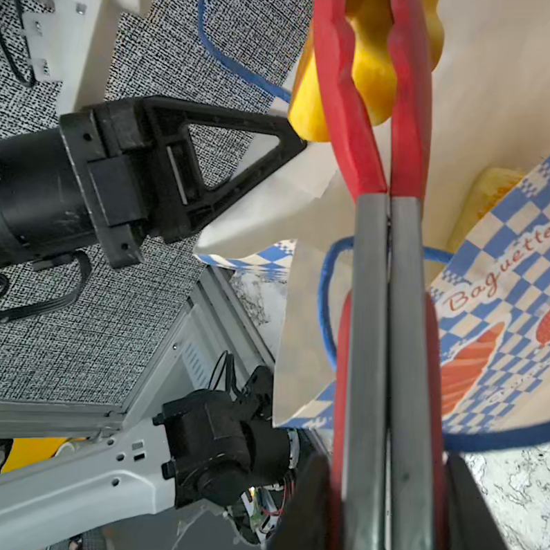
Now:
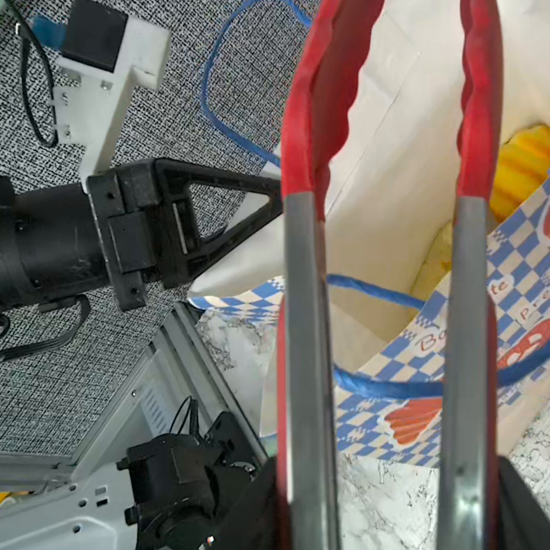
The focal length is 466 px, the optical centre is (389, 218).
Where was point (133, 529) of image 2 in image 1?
[171, 483]
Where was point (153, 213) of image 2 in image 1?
[142, 157]
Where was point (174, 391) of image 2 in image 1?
[212, 345]
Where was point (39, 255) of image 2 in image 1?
[21, 208]
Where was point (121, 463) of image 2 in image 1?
[157, 418]
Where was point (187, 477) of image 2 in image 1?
[222, 433]
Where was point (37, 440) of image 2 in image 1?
[88, 390]
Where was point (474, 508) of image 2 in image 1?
moved
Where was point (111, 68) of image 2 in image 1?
out of view
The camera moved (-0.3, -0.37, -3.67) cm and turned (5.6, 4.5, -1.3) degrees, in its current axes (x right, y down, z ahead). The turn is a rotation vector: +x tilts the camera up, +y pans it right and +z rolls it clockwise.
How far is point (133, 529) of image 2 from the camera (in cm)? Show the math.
Match in image 1: (171, 483)
Lens distortion: small, but non-square pixels can throw off triangulation
Depth by eye ≈ 39.5 cm
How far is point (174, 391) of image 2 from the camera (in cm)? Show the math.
Match in image 1: (212, 345)
Lens distortion: small, but non-square pixels can throw off triangulation
Depth by eye ≈ 66.5 cm
